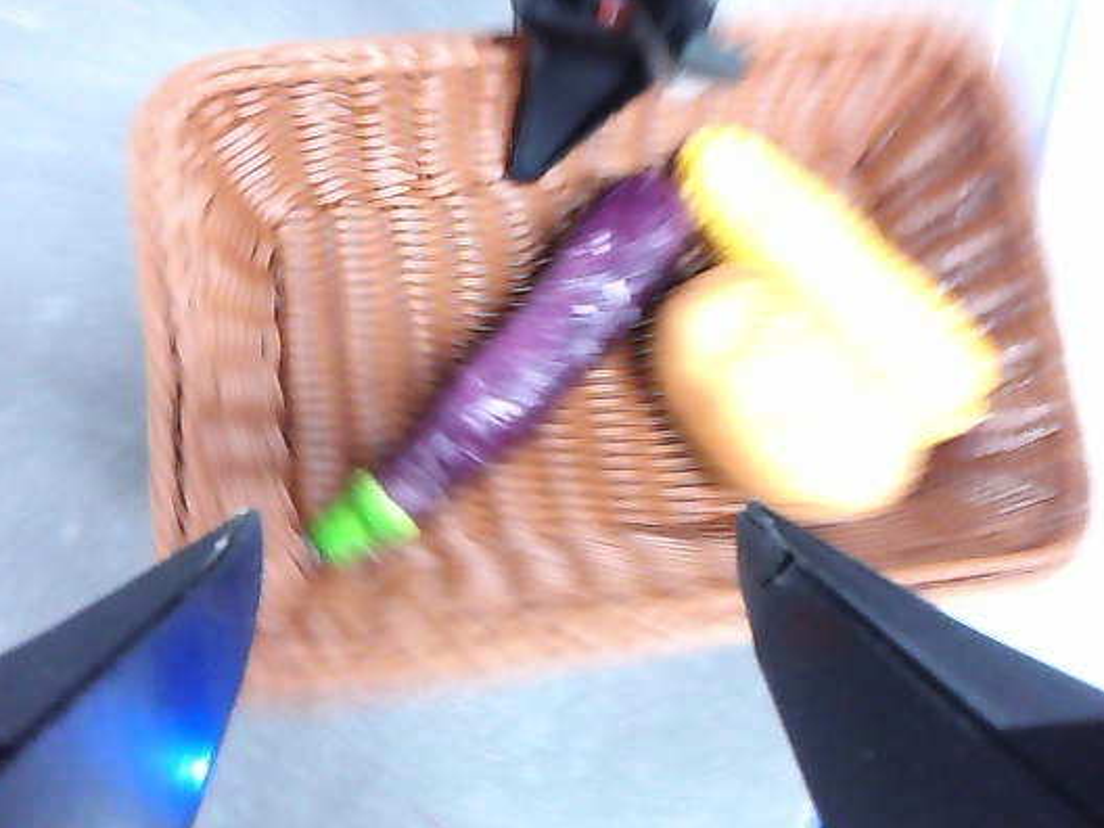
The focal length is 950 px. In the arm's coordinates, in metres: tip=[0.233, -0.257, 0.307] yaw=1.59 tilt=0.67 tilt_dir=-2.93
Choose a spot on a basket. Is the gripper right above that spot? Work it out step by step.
Basket: pixel (339, 235)
Spot straight below the gripper: (606, 606)
Gap right in the picture ≈ -0.105 m
Gap up in the picture ≈ 0.154 m
Picture right, in the arm's axes = (cos(yaw), sin(yaw)) = (cos(1.59), sin(1.59)) = (-0.019, 1.000)
Picture up, in the arm's axes = (-sin(yaw), cos(yaw)) = (-1.000, -0.019)
Move = gap right × picture right + gap up × picture up = -0.105 × (-0.019, 1.000) + 0.154 × (-1.000, -0.019) = (-0.152, -0.108) m
Goal = tip + move = (0.233, -0.257) + (-0.152, -0.108) = (0.081, -0.365) m
Distance to move = √((-0.152)² + (-0.108)²) = 0.186 m
Lined up (within 0.02 m)? 0.186 ≥ 0.02, so no
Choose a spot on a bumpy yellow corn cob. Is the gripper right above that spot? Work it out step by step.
Bumpy yellow corn cob: pixel (799, 210)
Spot straight below the gripper: (606, 606)
Gap right in the picture ≈ 0.082 m
Gap up in the picture ≈ 0.140 m
Picture right, in the arm's axes = (cos(yaw), sin(yaw)) = (cos(1.59), sin(1.59)) = (-0.019, 1.000)
Picture up, in the arm's axes = (-sin(yaw), cos(yaw)) = (-1.000, -0.019)
Move = gap right × picture right + gap up × picture up = 0.082 × (-0.019, 1.000) + 0.140 × (-1.000, -0.019) = (-0.142, 0.079) m
Goal = tip + move = (0.233, -0.257) + (-0.142, 0.079) = (0.091, -0.178) m
Distance to move = √((-0.142)² + 0.079²) = 0.162 m
Lined up (within 0.02 m)? 0.162 ≥ 0.02, so no
